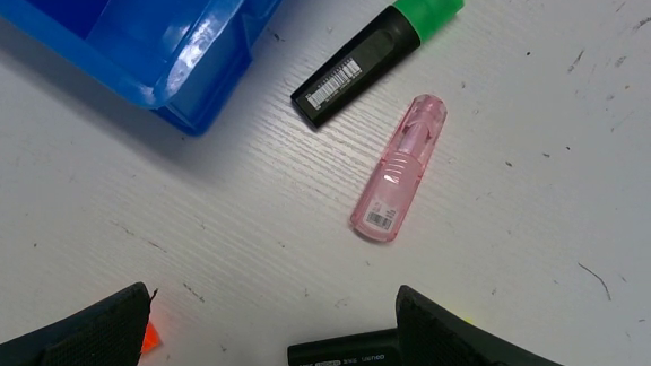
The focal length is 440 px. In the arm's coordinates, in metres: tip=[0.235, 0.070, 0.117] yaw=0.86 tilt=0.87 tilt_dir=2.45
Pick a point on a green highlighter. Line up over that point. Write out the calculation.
Green highlighter: pixel (414, 18)
Where the gripper would land: (281, 270)
Offset right in the picture: about 0.069 m
Offset up in the picture: about 0.136 m
Picture right, in the arm's axes = (cos(yaw), sin(yaw)) = (cos(0.86), sin(0.86)) = (0.652, 0.758)
Picture up, in the arm's axes = (-sin(yaw), cos(yaw)) = (-0.758, 0.652)
Move = offset right * picture right + offset up * picture up = 0.069 * (0.652, 0.758) + 0.136 * (-0.758, 0.652) = (-0.058, 0.141) m
Target = tip + move = (0.235, 0.070) + (-0.058, 0.141) = (0.177, 0.211) m
Length of the move = sqrt((-0.058)^2 + 0.141^2) = 0.152 m
Lined up to begin with (within 0.02 m)? 0.152 >= 0.02, so no
